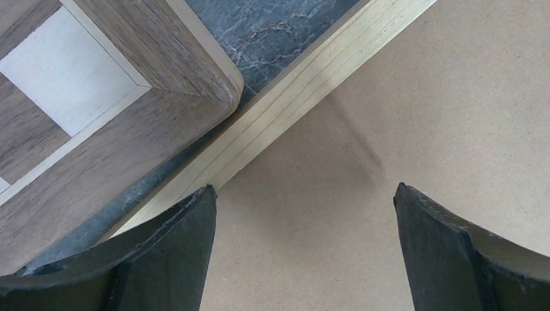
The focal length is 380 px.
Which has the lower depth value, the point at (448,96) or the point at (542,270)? the point at (542,270)
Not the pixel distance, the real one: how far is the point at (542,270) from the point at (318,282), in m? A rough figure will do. about 0.13 meters
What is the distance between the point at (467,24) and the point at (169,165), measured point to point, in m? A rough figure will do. about 0.13 meters
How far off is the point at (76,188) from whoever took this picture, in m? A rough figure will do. about 0.14 meters
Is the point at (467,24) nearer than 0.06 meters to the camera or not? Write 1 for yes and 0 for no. 0
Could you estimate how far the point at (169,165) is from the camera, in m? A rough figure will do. about 0.16 meters
